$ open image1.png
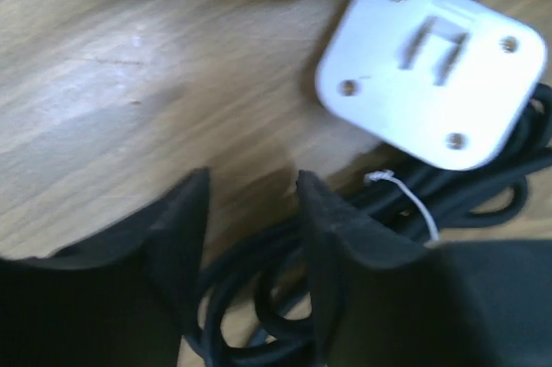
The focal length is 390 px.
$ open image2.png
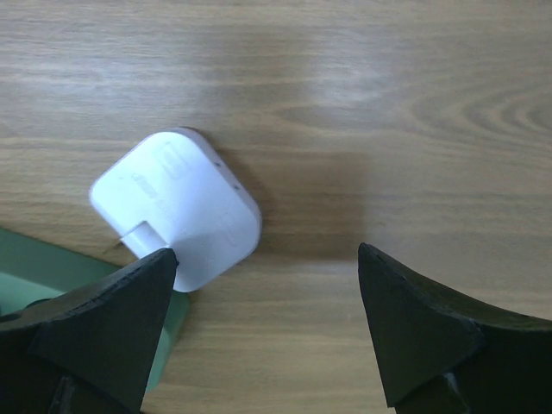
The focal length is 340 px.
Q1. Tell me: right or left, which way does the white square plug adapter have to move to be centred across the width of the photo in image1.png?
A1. left

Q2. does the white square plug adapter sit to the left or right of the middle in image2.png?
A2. left

